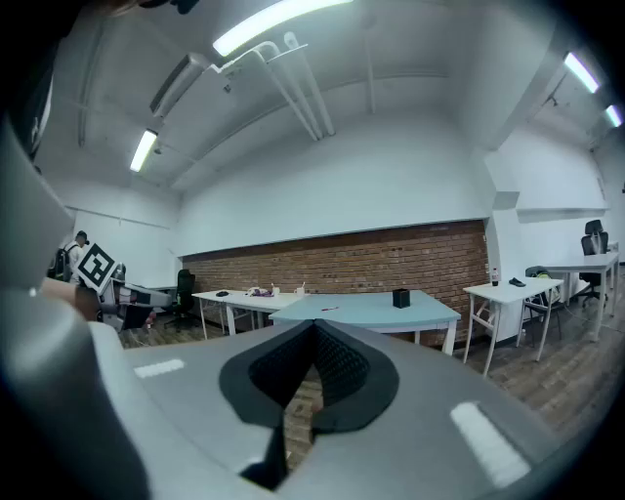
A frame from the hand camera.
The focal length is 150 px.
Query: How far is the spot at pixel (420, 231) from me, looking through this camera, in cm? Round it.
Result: 133 cm
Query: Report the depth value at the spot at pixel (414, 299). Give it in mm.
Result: 1000 mm
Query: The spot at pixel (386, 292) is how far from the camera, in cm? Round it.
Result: 138 cm
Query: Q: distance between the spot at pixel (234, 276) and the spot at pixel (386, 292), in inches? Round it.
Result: 84 in
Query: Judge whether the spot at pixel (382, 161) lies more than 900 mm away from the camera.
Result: Yes
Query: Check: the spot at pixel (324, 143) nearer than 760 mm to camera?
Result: No
